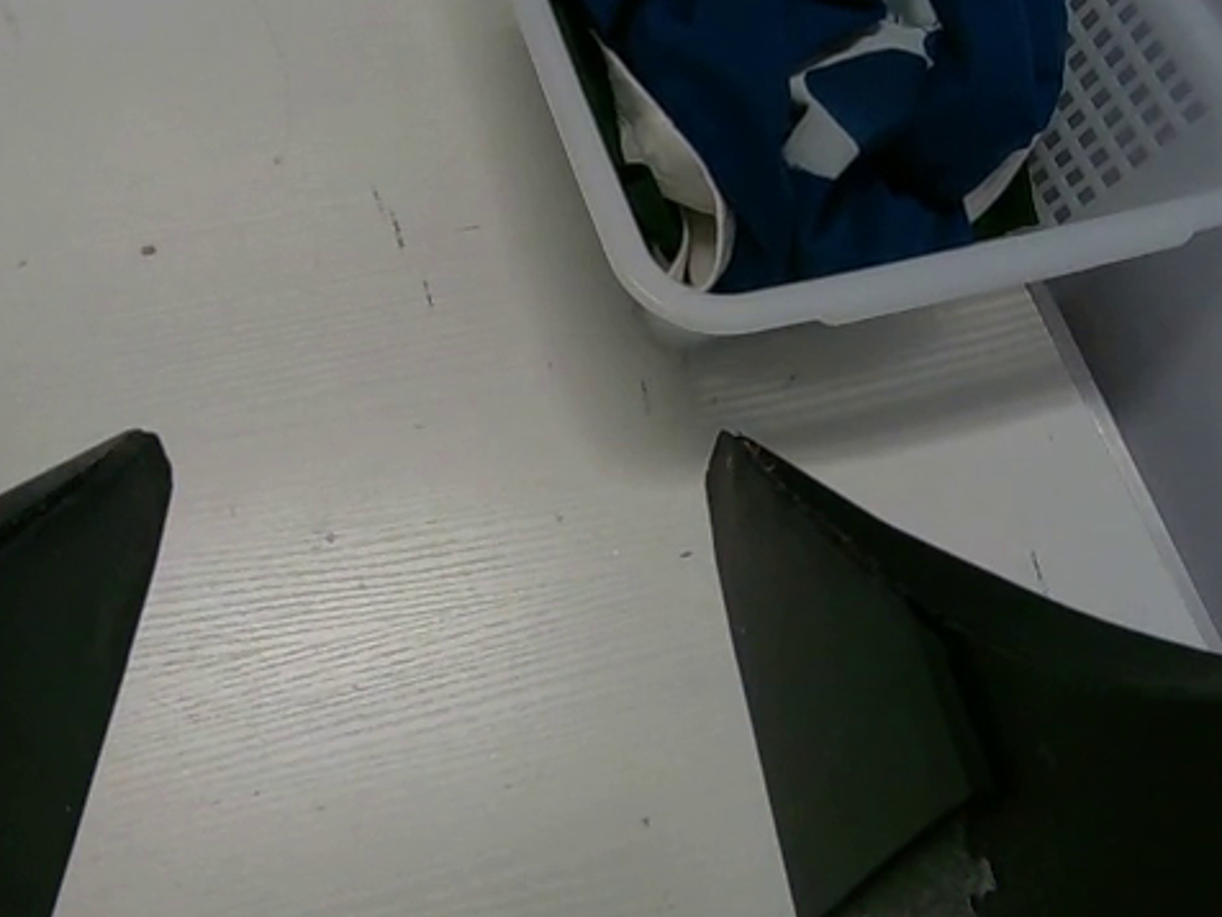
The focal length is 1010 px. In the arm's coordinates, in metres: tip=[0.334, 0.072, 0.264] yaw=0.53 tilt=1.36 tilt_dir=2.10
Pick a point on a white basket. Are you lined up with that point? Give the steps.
White basket: at (1164, 147)
Going straight down, the gripper lands at: (457, 704)
Gap right in the picture ≈ 0.282 m
Gap up in the picture ≈ 0.206 m
Picture right, in the arm's axes = (cos(yaw), sin(yaw)) = (cos(0.53), sin(0.53)) = (0.863, 0.506)
Picture up, in the arm's axes = (-sin(yaw), cos(yaw)) = (-0.506, 0.863)
Move = gap right · picture right + gap up · picture up = 0.282 · (0.863, 0.506) + 0.206 · (-0.506, 0.863) = (0.139, 0.320) m
Target = tip + move = (0.334, 0.072) + (0.139, 0.320) = (0.473, 0.392) m
Length of the move = √(0.139² + 0.320²) = 0.349 m
Lined up (within 0.02 m)? 0.349 ≥ 0.02, so no
